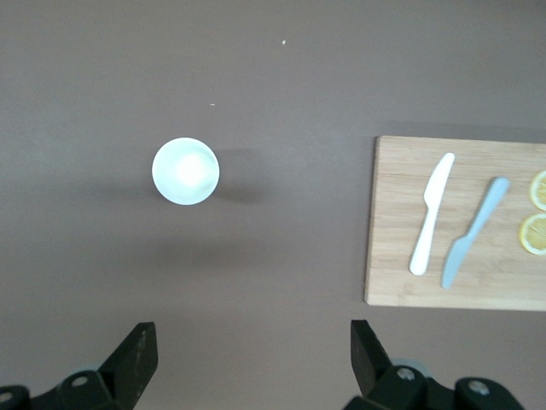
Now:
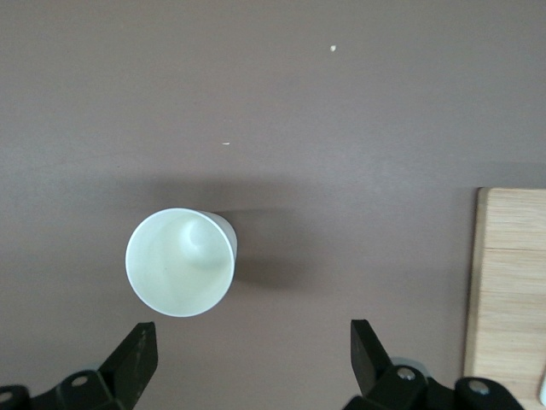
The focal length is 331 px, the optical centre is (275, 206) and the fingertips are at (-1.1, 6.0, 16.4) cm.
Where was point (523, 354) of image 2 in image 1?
[401, 241]
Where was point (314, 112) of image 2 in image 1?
[271, 85]
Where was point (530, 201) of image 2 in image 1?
[405, 144]
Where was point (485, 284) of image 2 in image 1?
[378, 196]
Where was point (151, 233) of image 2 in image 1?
[166, 156]
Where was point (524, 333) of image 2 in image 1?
[401, 228]
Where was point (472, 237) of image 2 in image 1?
[372, 168]
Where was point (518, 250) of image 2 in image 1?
[398, 175]
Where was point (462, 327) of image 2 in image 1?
[367, 225]
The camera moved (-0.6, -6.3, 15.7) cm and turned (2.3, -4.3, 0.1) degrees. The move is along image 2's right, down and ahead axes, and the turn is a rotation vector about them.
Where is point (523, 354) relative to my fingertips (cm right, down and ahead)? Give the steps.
Same point in image 1: (401, 241)
Lens distortion: small
Corrected for the turn = (401, 241) rotated by (-2.3, 4.3, -0.1) degrees = (431, 256)
Parallax in y = 256 - 354 = -98 px
Pixels from centre = 256 - 206 = 50 px
Depth = (focal length * move down - pixels from centre * move ahead) / parallax = (331 * (-6.3) - 50 * 15.7) / (-98) = (-2085.3 - 785) / (-98) = -2870.3 / (-98) = 29.3 cm
Right of the camera: about 22.2 cm
Down from the camera: about 13.3 cm
Offset = (right, down, depth) - fingertips = (22.2, 13.3, 29.3) - (-1.1, 6.0, 16.4) = (23.3, 7.3, 12.9) cm
Would closing now pinch that exact spot? no
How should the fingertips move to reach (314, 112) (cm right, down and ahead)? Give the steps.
Same point in image 1: (271, 85)
Lens distortion: small
Corrected for the turn = (271, 85) rotated by (-2.3, 4.3, -0.1) degrees = (296, 100)
Parallax in x = 296 - 314 = -18 px
Pixels from centre = 296 - 275 = 21 px
Depth = (focal length * move right - pixels from centre * move ahead) / parallax = (331 * (-0.6) - 21 * 15.7) / (-18) = (-198.6 - 329.7) / (-18) = -528.3 / (-18) = 29.3 cm
Right of the camera = (x - centre x) * depth / focal length = (314 - 275) * 29.3 / 331 = 3.5 cm
Down from the camera = (y - centre y) * depth / focal length = (112 - 206) * 29.3 / 331 = -8.3 cm
Offset = (right, down, depth) - fingertips = (3.5, -8.3, 29.3) - (-1.1, 6.0, 16.4) = (4.6, -14.3, 12.9) cm
Would closing now pinch that exact spot? no
